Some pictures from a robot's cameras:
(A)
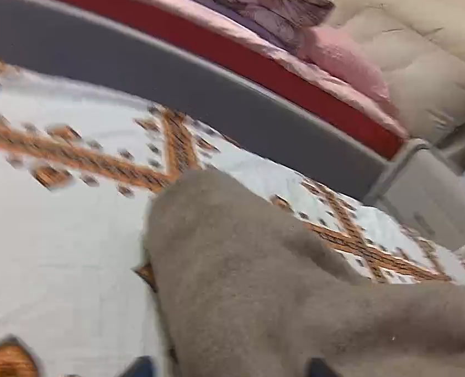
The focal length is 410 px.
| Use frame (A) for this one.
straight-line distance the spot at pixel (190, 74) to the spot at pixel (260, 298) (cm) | 83.0 |
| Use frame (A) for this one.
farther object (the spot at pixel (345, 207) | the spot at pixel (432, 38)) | spot at pixel (432, 38) |
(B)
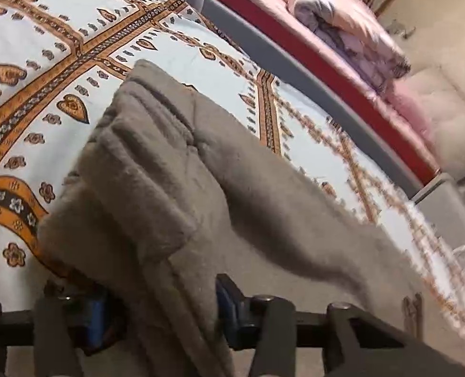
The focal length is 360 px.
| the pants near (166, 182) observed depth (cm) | 12.4 |
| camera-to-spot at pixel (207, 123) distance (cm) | 19.6 |
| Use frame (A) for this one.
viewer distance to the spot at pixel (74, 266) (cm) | 18.4 |
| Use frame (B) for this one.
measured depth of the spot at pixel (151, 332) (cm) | 12.2 |
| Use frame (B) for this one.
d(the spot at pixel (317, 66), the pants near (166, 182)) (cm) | 120.0 |
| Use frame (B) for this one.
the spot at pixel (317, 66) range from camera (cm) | 119.3 |
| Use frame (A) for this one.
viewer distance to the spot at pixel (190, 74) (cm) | 92.3 |
